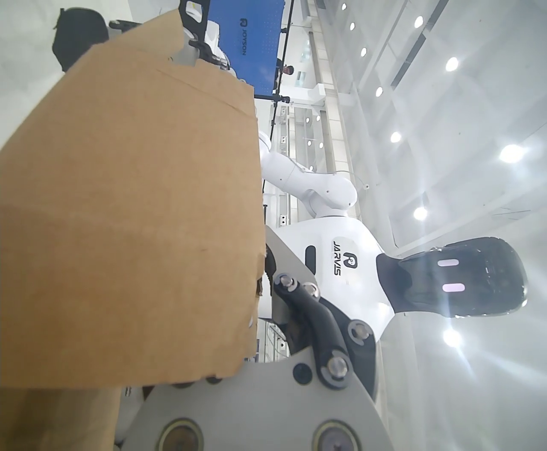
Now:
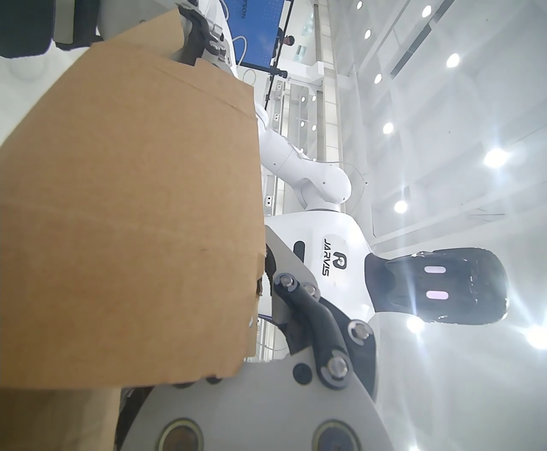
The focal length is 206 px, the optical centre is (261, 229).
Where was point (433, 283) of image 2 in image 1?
[448, 277]
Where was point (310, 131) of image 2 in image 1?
[318, 149]
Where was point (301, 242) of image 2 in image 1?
[312, 247]
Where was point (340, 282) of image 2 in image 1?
[353, 281]
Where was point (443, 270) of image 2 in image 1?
[456, 262]
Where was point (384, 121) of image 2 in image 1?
[391, 131]
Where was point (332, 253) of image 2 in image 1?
[342, 254]
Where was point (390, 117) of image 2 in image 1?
[396, 126]
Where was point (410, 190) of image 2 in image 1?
[427, 196]
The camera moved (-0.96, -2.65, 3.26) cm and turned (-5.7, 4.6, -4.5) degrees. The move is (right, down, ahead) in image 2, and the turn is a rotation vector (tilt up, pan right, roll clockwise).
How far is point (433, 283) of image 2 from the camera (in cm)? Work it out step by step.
In image 1: (448, 277)
Lens distortion: too large to triangulate
Depth by eye ≈ 39.9 cm
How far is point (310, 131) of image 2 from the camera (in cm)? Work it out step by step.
In image 1: (318, 149)
Lens distortion: small
With the camera's turn undone = (318, 149) rotated by (5.7, -4.6, 4.5) degrees = (310, 131)
Shift in x = 310 - 310 = 0 px, too small to triangulate
Depth by eye ≈ 641.1 cm
